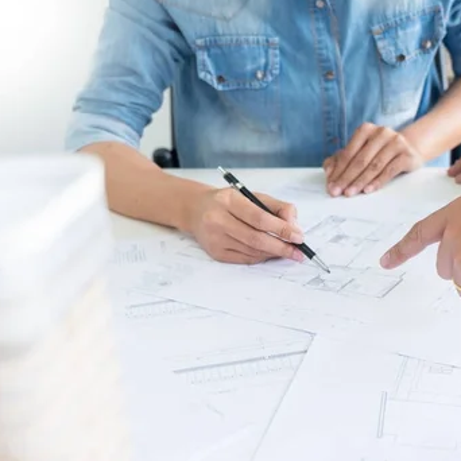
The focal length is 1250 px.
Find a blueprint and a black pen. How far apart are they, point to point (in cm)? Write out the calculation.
Blueprint: at (411, 301), depth ≈ 110.9 cm
Black pen: at (266, 209), depth ≈ 123.0 cm
Gap in the image plane ≈ 15.8 cm
Depth gap = 123.0 − 110.9 = 12.1 cm
Total distance = √(gap in the image plane² + depth gap²) = √(15.8² + 12.1²) = 19.9 cm
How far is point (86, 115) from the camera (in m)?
1.458
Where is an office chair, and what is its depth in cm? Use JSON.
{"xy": [444, 73], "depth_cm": 168.9}
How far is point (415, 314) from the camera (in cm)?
108.5
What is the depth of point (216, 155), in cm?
158.3
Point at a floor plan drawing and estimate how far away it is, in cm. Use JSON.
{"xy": [216, 352], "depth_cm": 104.9}
